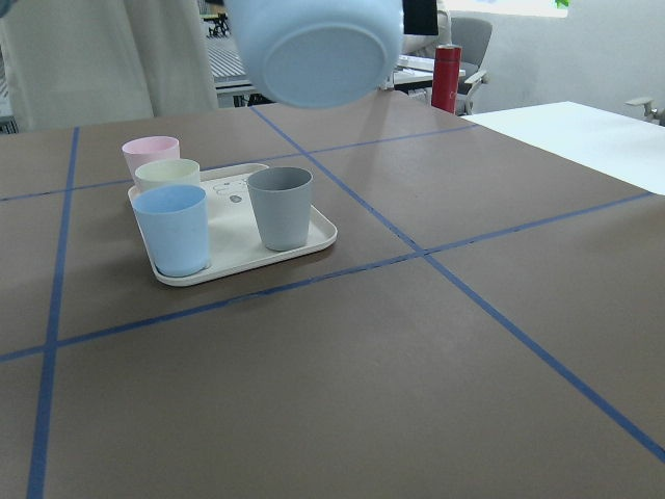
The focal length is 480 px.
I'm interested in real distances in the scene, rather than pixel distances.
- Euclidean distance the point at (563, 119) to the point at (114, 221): 127.7 cm.
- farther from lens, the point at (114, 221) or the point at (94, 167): The point at (94, 167).
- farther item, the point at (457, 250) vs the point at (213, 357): The point at (457, 250).
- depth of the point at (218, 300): 49.4 cm.
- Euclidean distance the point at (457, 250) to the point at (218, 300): 28.3 cm.
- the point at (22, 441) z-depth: 34.8 cm.
